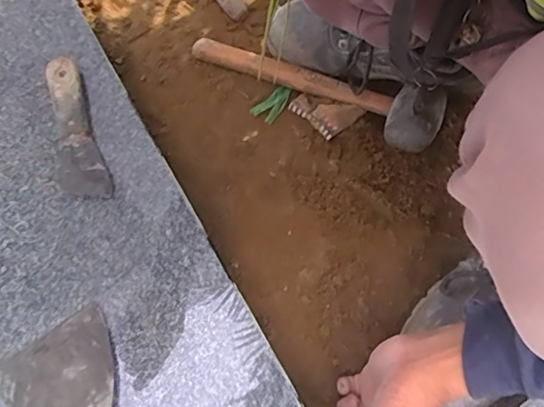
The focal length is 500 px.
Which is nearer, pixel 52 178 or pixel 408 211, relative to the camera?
pixel 52 178

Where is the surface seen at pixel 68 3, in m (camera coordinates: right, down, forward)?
(-0.246, -0.243, 0.605)

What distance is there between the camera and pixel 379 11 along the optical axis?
18.33 inches

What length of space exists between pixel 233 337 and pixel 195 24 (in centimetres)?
46.5

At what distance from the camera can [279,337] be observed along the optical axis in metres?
0.533

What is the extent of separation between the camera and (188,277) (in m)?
0.463

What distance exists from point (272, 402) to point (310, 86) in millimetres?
380

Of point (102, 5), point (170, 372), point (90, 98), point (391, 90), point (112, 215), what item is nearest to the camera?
point (170, 372)

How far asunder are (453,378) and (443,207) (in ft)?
0.762

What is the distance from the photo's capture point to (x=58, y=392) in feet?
1.398

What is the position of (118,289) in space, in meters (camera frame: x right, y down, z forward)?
(-0.137, 0.076, 0.460)

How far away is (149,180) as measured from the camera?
0.504m

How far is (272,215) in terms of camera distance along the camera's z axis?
58.3 cm

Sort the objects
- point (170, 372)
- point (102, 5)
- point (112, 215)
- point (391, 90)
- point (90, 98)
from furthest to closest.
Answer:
point (102, 5)
point (391, 90)
point (90, 98)
point (112, 215)
point (170, 372)

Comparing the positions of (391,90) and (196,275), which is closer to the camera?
(196,275)

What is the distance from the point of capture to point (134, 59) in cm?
68.8

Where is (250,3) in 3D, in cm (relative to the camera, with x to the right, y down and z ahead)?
(-3.1, -30.0, 72.9)

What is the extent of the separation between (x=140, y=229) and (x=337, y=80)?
30.7 cm

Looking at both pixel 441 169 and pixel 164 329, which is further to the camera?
pixel 441 169

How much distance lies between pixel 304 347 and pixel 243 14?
1.519 ft

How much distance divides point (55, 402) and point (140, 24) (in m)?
0.509

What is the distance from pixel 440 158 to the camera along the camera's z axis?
59.5cm

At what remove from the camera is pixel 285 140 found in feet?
2.026
